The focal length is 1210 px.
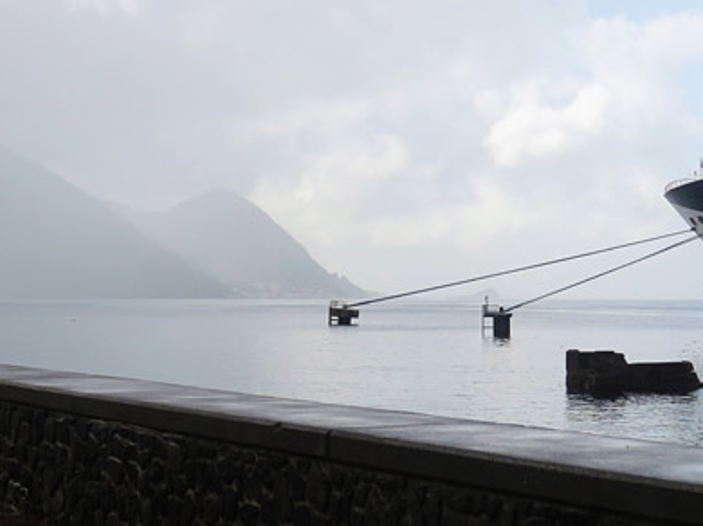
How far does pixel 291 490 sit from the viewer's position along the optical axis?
7152 millimetres

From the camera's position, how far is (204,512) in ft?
25.4

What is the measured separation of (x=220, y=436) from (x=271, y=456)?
1.60 ft

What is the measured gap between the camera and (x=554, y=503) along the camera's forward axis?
18.5 ft

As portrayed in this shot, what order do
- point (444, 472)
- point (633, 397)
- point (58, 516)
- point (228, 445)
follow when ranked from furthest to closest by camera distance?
point (633, 397) > point (58, 516) > point (228, 445) > point (444, 472)

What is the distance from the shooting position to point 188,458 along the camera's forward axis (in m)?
7.94

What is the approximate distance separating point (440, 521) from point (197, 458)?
2.20m

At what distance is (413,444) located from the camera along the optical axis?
250 inches

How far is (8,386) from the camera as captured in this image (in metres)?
9.95

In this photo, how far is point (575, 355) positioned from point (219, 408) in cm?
4957

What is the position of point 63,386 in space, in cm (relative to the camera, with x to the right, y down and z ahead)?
(-229, 98, 970)

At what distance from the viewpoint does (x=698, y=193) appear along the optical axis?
78.5m

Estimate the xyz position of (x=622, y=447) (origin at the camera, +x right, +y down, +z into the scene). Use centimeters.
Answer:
(140, 95, 626)

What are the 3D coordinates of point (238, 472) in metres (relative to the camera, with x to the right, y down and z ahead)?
(-0.70, 1.30, 7.53)

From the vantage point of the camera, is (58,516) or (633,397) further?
(633,397)

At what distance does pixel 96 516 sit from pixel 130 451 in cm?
61

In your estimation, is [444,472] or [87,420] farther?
[87,420]

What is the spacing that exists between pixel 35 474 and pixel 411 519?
417cm

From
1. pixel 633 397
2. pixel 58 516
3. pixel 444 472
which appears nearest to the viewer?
pixel 444 472

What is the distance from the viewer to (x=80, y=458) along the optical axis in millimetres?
8953

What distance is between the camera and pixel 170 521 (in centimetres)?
796

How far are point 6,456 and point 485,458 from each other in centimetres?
530
